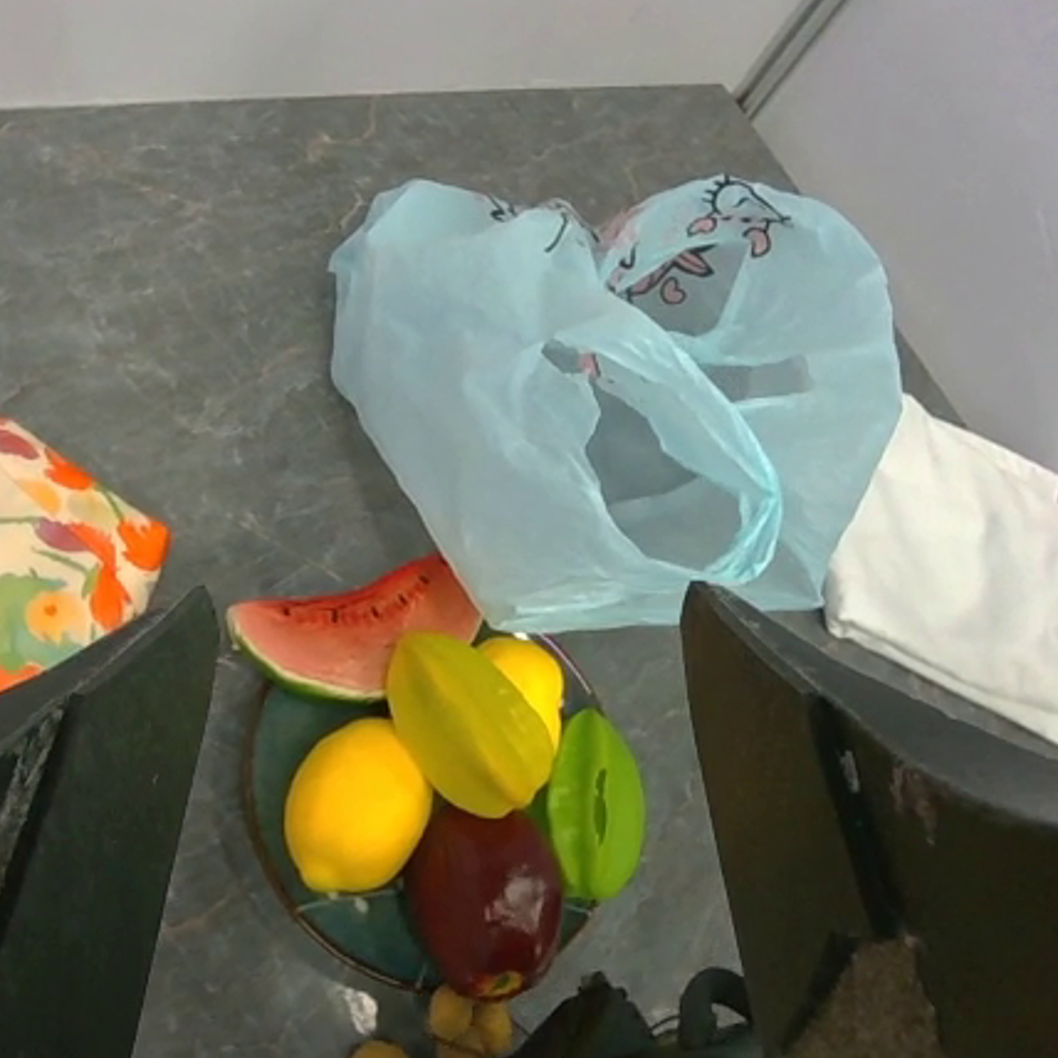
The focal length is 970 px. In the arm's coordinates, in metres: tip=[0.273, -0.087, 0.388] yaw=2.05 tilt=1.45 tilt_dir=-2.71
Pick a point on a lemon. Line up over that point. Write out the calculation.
Lemon: pixel (357, 807)
Where the gripper would land: (180, 929)
Error right in the image ~ 0.065 m
Error up in the image ~ 0.047 m
Image right, in the arm's axes = (cos(yaw), sin(yaw)) = (cos(2.05), sin(2.05)) = (-0.461, 0.887)
Image up, in the arm's axes = (-sin(yaw), cos(yaw)) = (-0.887, -0.461)
Move = error right * image right + error up * image up = 0.065 * (-0.461, 0.887) + 0.047 * (-0.887, -0.461) = (-0.072, 0.036) m
Goal = tip + move = (0.273, -0.087) + (-0.072, 0.036) = (0.201, -0.051) m
Distance to move = sqrt((-0.072)**2 + 0.036**2) = 0.080 m
Lined up before moving (within 0.02 m)? 0.080 >= 0.02, so no
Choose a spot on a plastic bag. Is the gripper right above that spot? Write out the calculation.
Plastic bag: pixel (592, 409)
Where the gripper would land: (180, 929)
Error right in the image ~ 0.131 m
Error up in the image ~ 0.197 m
Image right, in the arm's axes = (cos(yaw), sin(yaw)) = (cos(2.05), sin(2.05)) = (-0.461, 0.887)
Image up, in the arm's axes = (-sin(yaw), cos(yaw)) = (-0.887, -0.461)
Move = error right * image right + error up * image up = 0.131 * (-0.461, 0.887) + 0.197 * (-0.887, -0.461) = (-0.235, 0.025) m
Goal = tip + move = (0.273, -0.087) + (-0.235, 0.025) = (0.038, -0.062) m
Distance to move = sqrt((-0.235)**2 + 0.025**2) = 0.236 m
Lined up (within 0.02 m)? 0.236 >= 0.02, so no
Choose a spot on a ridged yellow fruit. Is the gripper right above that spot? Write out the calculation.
Ridged yellow fruit: pixel (468, 718)
Where the gripper would land: (180, 929)
Error right in the image ~ 0.107 m
Error up in the image ~ 0.083 m
Image right, in the arm's axes = (cos(yaw), sin(yaw)) = (cos(2.05), sin(2.05)) = (-0.461, 0.887)
Image up, in the arm's axes = (-sin(yaw), cos(yaw)) = (-0.887, -0.461)
Move = error right * image right + error up * image up = 0.107 * (-0.461, 0.887) + 0.083 * (-0.887, -0.461) = (-0.123, 0.057) m
Goal = tip + move = (0.273, -0.087) + (-0.123, 0.057) = (0.150, -0.030) m
Distance to move = sqrt((-0.123)**2 + 0.057**2) = 0.136 m
Lined up (within 0.02 m)? 0.136 >= 0.02, so no
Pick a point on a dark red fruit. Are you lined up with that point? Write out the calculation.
Dark red fruit: pixel (485, 891)
Where the gripper would land: (180, 929)
Error right in the image ~ 0.125 m
Error up in the image ~ 0.013 m
Image right, in the arm's axes = (cos(yaw), sin(yaw)) = (cos(2.05), sin(2.05)) = (-0.461, 0.887)
Image up, in the arm's axes = (-sin(yaw), cos(yaw)) = (-0.887, -0.461)
Move = error right * image right + error up * image up = 0.125 * (-0.461, 0.887) + 0.013 * (-0.887, -0.461) = (-0.069, 0.105) m
Goal = tip + move = (0.273, -0.087) + (-0.069, 0.105) = (0.204, 0.018) m
Distance to move = sqrt((-0.069)**2 + 0.105**2) = 0.126 m
Lined up (within 0.02 m)? 0.126 >= 0.02, so no
